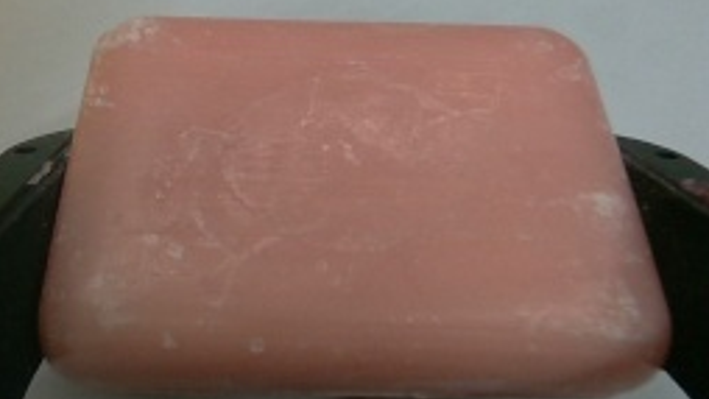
Need depth of the pink soap bar located at column 350, row 227 from the camera. No need to be exact. 7 centimetres
How wide should I open the fingers to get around the pink soap bar located at column 350, row 227? No need to be exact. 5 centimetres
Measure longest side of the pink soap bar located at column 350, row 227. No need to be exact. 7 centimetres
